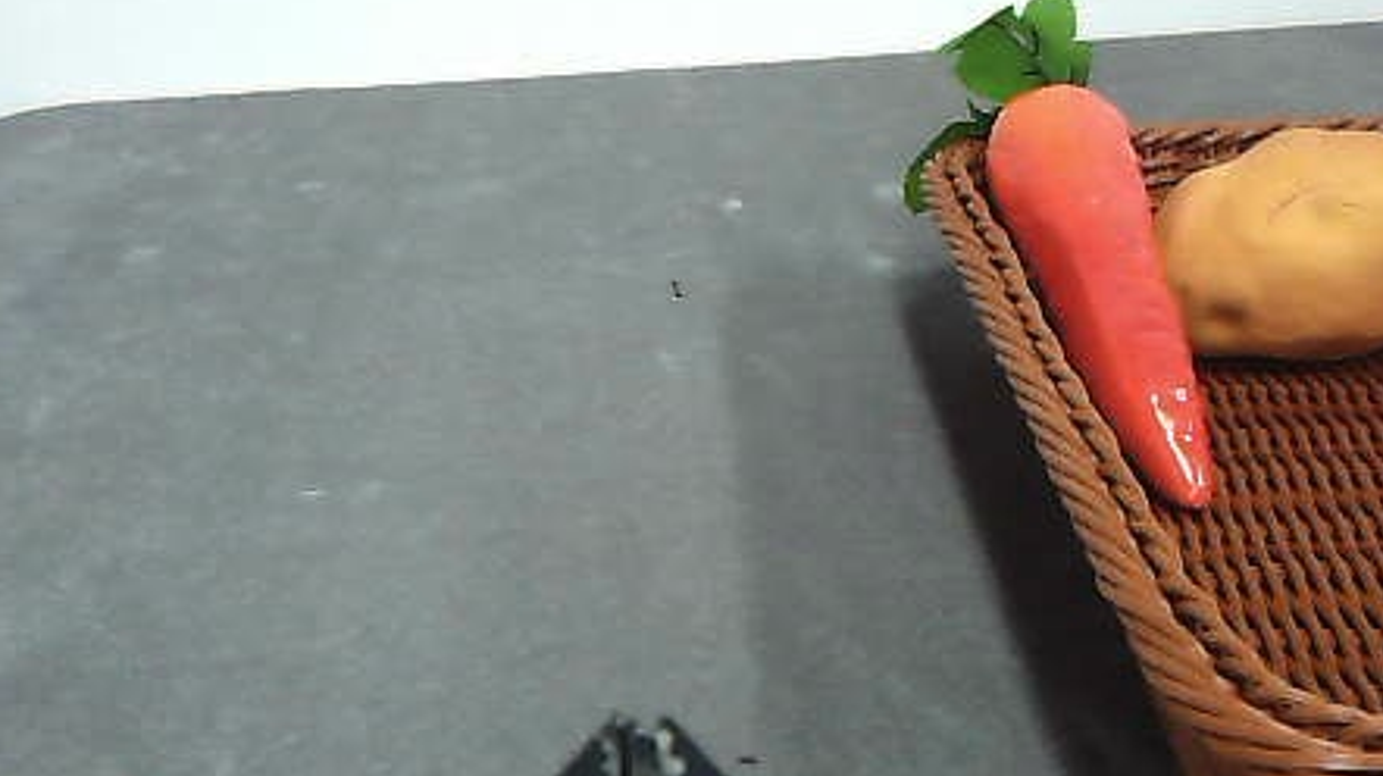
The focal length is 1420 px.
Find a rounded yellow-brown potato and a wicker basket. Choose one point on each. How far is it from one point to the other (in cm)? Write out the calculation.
Rounded yellow-brown potato: pixel (1315, 245), depth ≈ 37.6 cm
Wicker basket: pixel (1378, 633), depth ≈ 31.1 cm
Difference across the image ≈ 9.7 cm
Depth difference = 37.6 - 31.1 = 6.5 cm
Straight-line distance = √(difference across the image² + depth difference²) = √(9.7² + 6.5²) = 11.7 cm
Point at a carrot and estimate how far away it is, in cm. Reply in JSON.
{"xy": [1065, 173], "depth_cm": 38.9}
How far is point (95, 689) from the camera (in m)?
0.33
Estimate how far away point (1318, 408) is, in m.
0.39
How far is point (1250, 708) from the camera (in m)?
0.21
